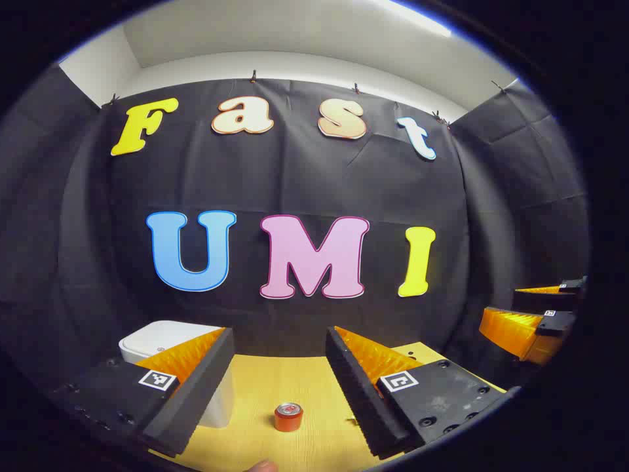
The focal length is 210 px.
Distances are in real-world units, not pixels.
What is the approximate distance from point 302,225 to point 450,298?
78.0 cm

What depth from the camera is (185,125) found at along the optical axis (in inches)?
24.08

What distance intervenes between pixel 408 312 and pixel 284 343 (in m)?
0.520

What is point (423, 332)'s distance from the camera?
0.780 metres

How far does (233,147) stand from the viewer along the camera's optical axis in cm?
65.0

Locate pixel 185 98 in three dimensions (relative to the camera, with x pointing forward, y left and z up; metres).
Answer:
(0.612, 0.535, 0.719)

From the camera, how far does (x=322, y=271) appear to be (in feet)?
2.270

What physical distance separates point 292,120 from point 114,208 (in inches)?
32.10

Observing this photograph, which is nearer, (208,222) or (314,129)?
(208,222)

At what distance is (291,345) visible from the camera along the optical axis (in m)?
0.704

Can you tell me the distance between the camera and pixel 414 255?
0.758m

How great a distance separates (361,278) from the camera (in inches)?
28.27

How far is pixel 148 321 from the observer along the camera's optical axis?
58.3cm

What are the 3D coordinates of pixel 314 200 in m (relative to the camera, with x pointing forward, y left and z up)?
(0.696, -0.003, 0.136)

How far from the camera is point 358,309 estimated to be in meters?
0.724

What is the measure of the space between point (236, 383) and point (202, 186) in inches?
30.77

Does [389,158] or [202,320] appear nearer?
[202,320]

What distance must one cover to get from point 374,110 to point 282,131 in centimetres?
46.5

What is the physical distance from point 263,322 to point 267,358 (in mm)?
209

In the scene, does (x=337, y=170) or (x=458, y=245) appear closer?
(x=337, y=170)

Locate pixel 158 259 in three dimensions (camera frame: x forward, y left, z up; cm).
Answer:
(58.5, 54.1, -9.1)
